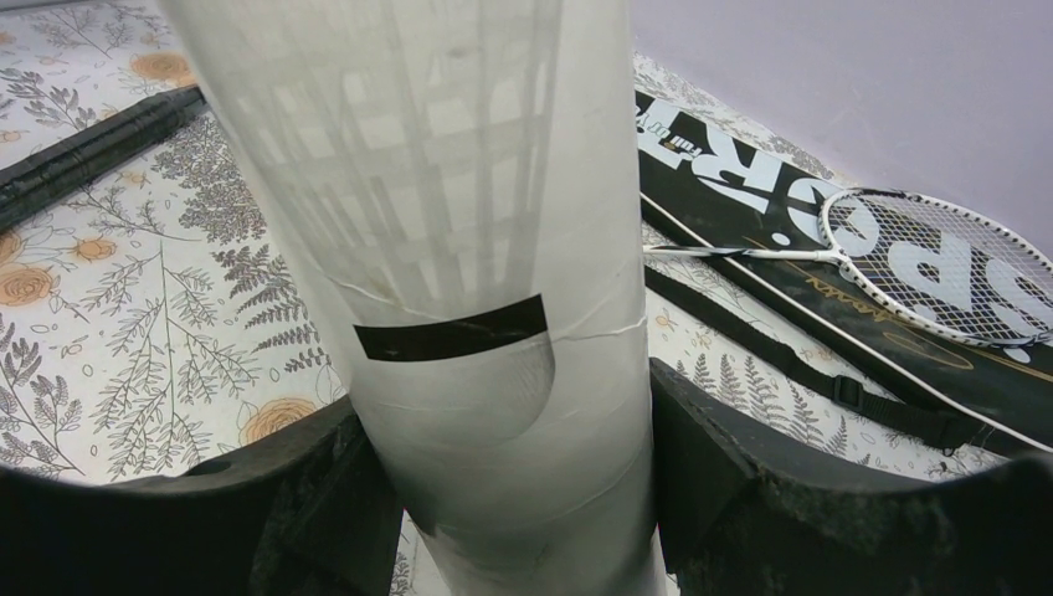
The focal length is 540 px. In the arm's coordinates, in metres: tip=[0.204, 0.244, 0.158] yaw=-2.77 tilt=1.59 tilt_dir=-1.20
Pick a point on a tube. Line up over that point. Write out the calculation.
Tube: pixel (426, 118)
Going straight down, the gripper lands at: (471, 539)
Error right in the image: about -0.029 m
Error up in the image: about -0.030 m, after correcting for the viewing angle (in raw pixels, the point is above the landing spot)
Image right, in the arm's axes = (cos(yaw), sin(yaw)) = (cos(-2.77), sin(-2.77)) = (-0.932, -0.363)
Image up, in the arm's axes = (-sin(yaw), cos(yaw)) = (0.363, -0.932)
Move = error right * image right + error up * image up = -0.029 * (-0.932, -0.363) + (-0.030) * (0.363, -0.932) = (0.016, 0.038) m
Goal = tip + move = (0.204, 0.244) + (0.016, 0.038) = (0.220, 0.282) m
Length of the move = sqrt(0.016^2 + 0.038^2) = 0.041 m
Lined up before moving (within 0.02 m)? 0.041 >= 0.02, so no
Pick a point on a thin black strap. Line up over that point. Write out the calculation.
Thin black strap: pixel (941, 427)
Going straight down, the gripper lands at: (471, 539)
Error right in the image: about 0.312 m
Error up in the image: about 0.088 m
Image right, in the arm's axes = (cos(yaw), sin(yaw)) = (cos(-2.77), sin(-2.77)) = (-0.932, -0.363)
Image up, in the arm's axes = (-sin(yaw), cos(yaw)) = (0.363, -0.932)
Move = error right * image right + error up * image up = 0.312 * (-0.932, -0.363) + 0.088 * (0.363, -0.932) = (-0.259, -0.195) m
Goal = tip + move = (0.204, 0.244) + (-0.259, -0.195) = (-0.055, 0.049) m
Length of the move = sqrt((-0.259)^2 + (-0.195)^2) = 0.324 m
Lined up before moving (within 0.02 m)? 0.324 >= 0.02, so no
